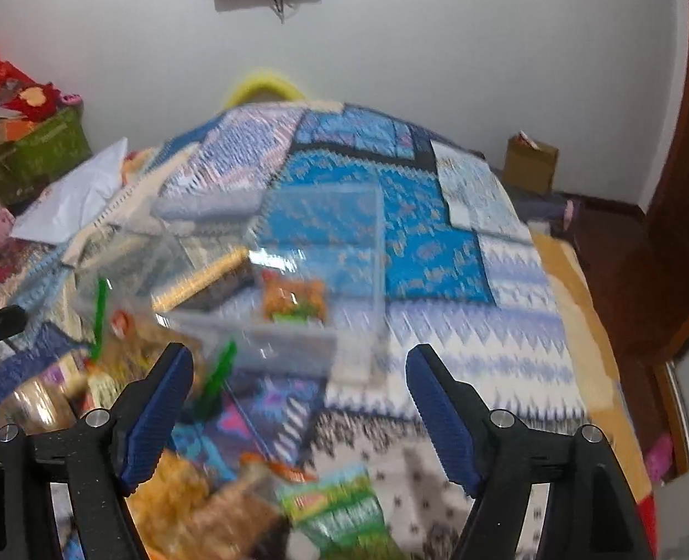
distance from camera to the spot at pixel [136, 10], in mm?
The spot at pixel [136, 10] sits about 882 mm away.
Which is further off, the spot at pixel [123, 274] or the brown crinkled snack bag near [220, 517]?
The spot at pixel [123, 274], it's more distant.
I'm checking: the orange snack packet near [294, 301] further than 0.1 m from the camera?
yes
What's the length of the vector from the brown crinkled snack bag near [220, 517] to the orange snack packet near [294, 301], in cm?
Close to 16.6 cm.
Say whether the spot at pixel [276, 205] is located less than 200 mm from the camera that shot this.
no
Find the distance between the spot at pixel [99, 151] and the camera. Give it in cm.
The spot at pixel [99, 151] sits about 135.5 cm away.
